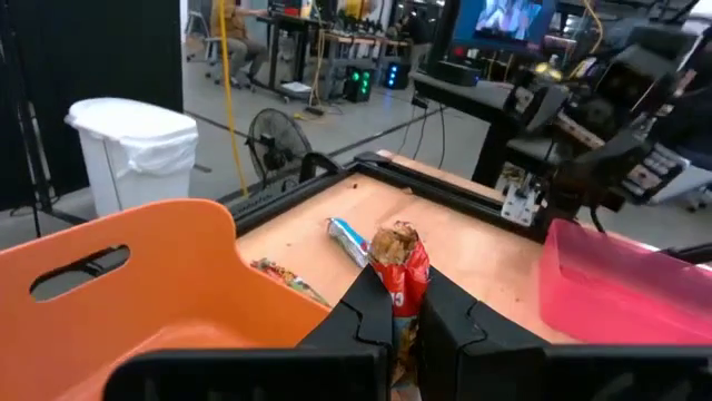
<question>Let me know how far beyond the red-brown granola bar located at x=399, y=262 point x=490, y=282 sits along the viewing direction.</question>
<answer>401 mm</answer>
<question>Measured from the camera, is point x=451, y=66 farther than point x=615, y=96? Return a boolean.</question>
<answer>true</answer>
<question>Based on this photo, what's the distance between point x=131, y=178 and the red-brown granola bar located at x=399, y=262?</question>
<answer>1550 mm</answer>
<question>What's the distance from my viewpoint to point x=563, y=93?</question>
<answer>372 mm</answer>
